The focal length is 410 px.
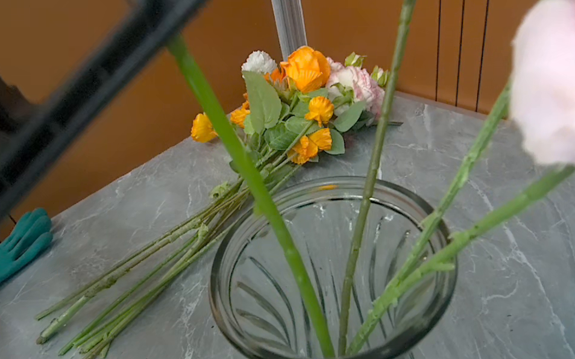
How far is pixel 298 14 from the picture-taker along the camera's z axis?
0.878 metres

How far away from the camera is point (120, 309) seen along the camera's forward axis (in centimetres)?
45.9

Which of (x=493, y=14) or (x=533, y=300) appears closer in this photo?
(x=533, y=300)

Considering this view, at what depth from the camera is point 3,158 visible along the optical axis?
8.9 cm

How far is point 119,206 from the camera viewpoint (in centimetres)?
63.2

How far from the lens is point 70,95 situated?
3.76 inches

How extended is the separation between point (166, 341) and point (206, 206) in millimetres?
212

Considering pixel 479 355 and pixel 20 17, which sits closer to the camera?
pixel 479 355

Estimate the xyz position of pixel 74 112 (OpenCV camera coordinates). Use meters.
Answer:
(-0.050, -0.014, 0.096)

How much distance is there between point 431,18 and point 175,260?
512mm

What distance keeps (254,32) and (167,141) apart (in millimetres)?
273

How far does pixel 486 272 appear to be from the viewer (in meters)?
0.400

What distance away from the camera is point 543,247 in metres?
0.410

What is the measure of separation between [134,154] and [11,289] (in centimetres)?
30.7

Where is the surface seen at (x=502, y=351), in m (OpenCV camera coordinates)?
(0.184, 0.138, 0.334)

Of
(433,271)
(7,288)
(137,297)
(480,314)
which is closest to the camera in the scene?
(433,271)

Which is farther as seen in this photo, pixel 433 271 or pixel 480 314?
pixel 480 314

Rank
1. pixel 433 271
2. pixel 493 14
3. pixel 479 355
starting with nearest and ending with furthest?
1. pixel 433 271
2. pixel 479 355
3. pixel 493 14

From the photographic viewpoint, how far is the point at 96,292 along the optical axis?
1.520 ft

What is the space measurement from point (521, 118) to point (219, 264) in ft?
0.417

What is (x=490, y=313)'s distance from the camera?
14.35 inches

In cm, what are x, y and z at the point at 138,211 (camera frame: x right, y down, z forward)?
(-22.5, 4.8, 60.9)

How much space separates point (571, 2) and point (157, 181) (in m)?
0.648
